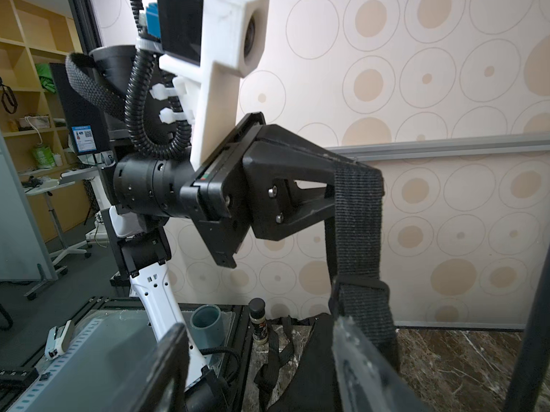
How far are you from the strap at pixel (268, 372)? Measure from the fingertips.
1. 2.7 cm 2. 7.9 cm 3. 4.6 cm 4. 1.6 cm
1.
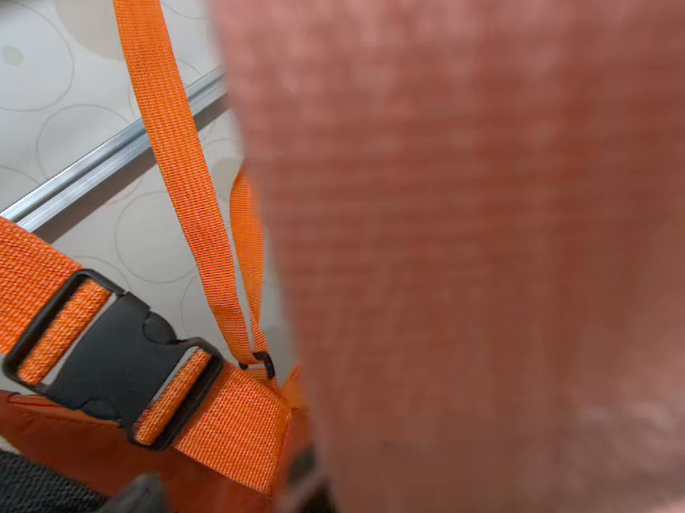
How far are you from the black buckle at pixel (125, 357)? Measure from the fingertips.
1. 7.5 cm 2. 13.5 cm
2.
